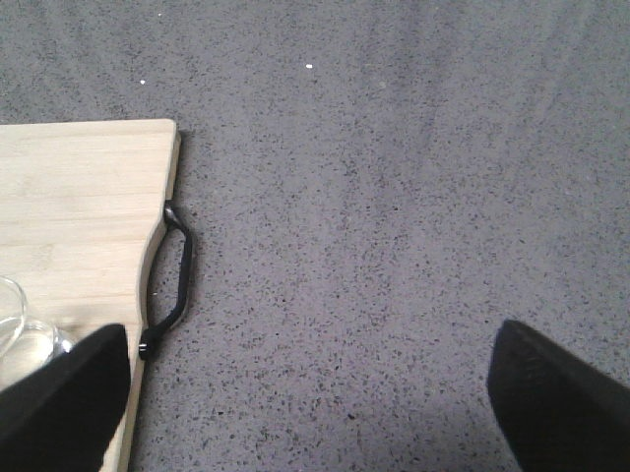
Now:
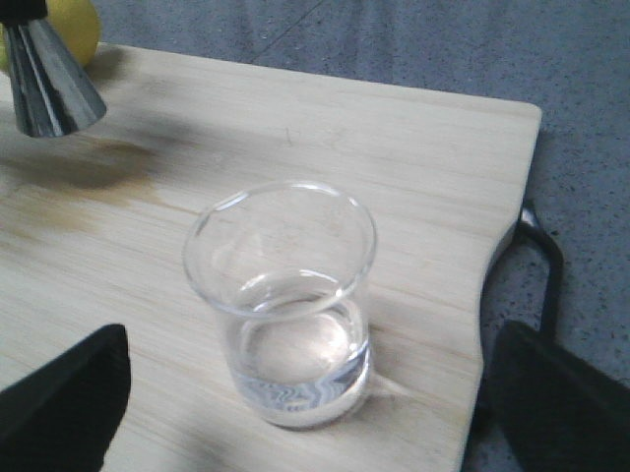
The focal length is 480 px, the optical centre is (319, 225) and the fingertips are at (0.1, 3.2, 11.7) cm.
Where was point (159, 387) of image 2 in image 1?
out of view
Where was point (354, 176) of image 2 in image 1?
[46, 218]
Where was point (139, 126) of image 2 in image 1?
out of view
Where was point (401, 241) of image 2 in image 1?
[86, 260]
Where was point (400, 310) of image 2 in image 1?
[90, 309]
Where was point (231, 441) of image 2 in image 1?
out of view
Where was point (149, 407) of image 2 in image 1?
out of view
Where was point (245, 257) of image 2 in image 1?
out of view
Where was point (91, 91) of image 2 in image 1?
out of view
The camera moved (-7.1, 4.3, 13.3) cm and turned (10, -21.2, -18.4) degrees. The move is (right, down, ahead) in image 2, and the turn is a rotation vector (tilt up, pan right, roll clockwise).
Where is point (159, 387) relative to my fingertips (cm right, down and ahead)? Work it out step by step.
Same point in image 1: out of view, so can't triangulate
Estimated depth: about 15.5 cm
Right of the camera = (x - centre x) * depth / focal length = (159 - 319) * 15.5 / 480 = -5.2 cm
Down from the camera = (y - centre y) * depth / focal length = (387 - 225) * 15.5 / 480 = 5.2 cm
From the fingertips = (right, down, depth) - fingertips = (-5.2, 5.2, 15.5) - (0.1, 3.2, 11.7) = (-5.3, 2.0, 3.8) cm
Would closing now pinch that exact spot? no
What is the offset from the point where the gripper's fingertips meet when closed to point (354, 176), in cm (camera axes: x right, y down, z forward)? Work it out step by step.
Same point in image 1: (46, 218)
Lens distortion: small
With the camera's turn undone = (46, 218) rotated by (-10, 21.2, 18.4) degrees = (247, 248)
Disparity in x = 247 - 354 = -107 px
Pixels from centre = 247 - 319 = -72 px
Depth = (focal length * move right - pixels from centre * move ahead) / disparity = (480 * (-7.1) - (-72) * 13.3) / (-107) = (-3408 - (-957.6)) / (-107) = -2450.4 / (-107) = 22.9 cm
Right of the camera = (x - centre x) * depth / focal length = (354 - 319) * 22.9 / 480 = 1.7 cm
Down from the camera = (y - centre y) * depth / focal length = (176 - 225) * 22.9 / 480 = -2.3 cm
From the fingertips = (right, down, depth) - fingertips = (1.7, -2.3, 22.9) - (0.1, 3.2, 11.7) = (1.6, -5.5, 11.2) cm
Would closing now pinch that exact spot? no
